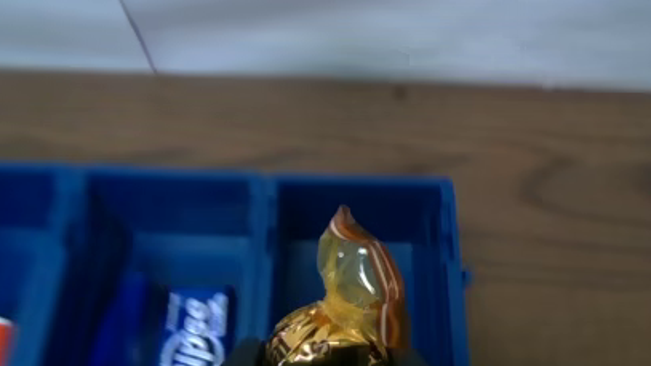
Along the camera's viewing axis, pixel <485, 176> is 369mm out.
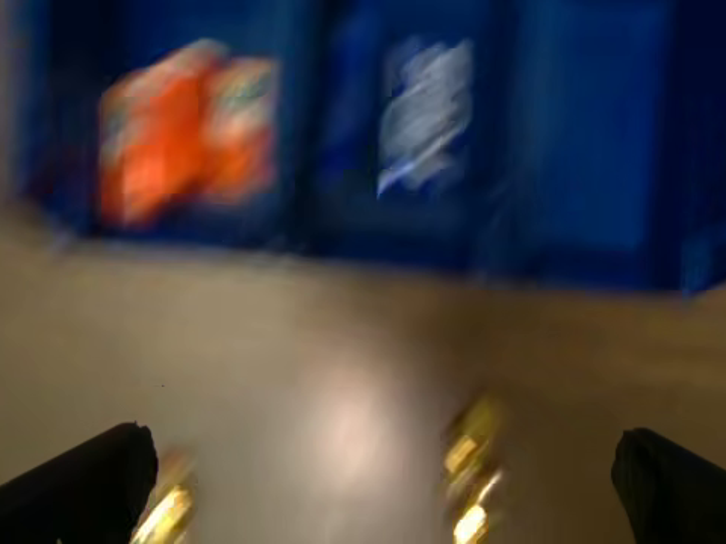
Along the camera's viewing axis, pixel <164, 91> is 240mm out.
